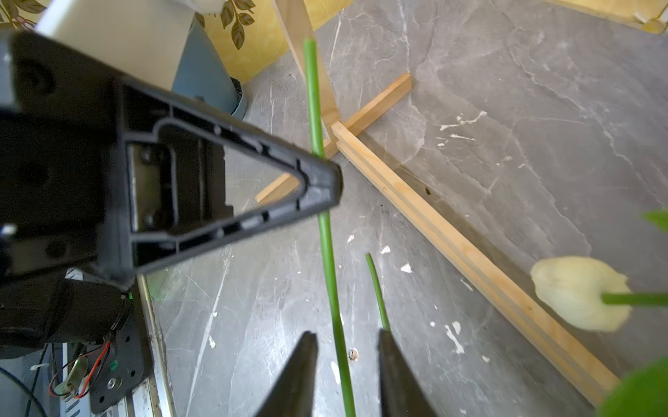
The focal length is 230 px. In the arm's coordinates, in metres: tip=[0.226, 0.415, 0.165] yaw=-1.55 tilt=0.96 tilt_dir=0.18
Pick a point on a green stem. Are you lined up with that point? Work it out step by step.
Green stem: at (370, 261)
Where the gripper would land if lowered straight down: (379, 342)
Error right in the image ~ -0.004 m
Error up in the image ~ 0.075 m
Image right, in the arm's axes = (cos(yaw), sin(yaw)) = (cos(-1.55), sin(-1.55)) = (0.021, -1.000)
Image up, in the arm's axes = (-sin(yaw), cos(yaw)) = (1.000, 0.021)
Move = error right * image right + error up * image up = -0.004 * (0.021, -1.000) + 0.075 * (1.000, 0.021) = (0.075, 0.006) m
Target = tip + move = (0.226, 0.415) + (0.075, 0.006) = (0.301, 0.421) m
Length of the move = sqrt(0.075**2 + 0.006**2) = 0.075 m
Lined up (within 0.02 m)? 0.075 >= 0.02, so no
